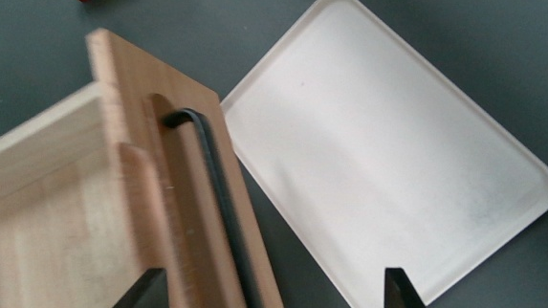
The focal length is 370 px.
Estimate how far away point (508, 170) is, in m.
0.403
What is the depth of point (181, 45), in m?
0.598
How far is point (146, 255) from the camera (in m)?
0.194
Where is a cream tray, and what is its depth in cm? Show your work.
Location: (396, 176)
Endpoints: (286, 33), (474, 268)
Size in pixels = √((474 - 286)² + (268 - 33)²) = 301 px
True size ≈ 38.1 cm
Distance from the camera = focal length × true size / size in pixels = 370 × 38.1 / 301 = 46.8 cm
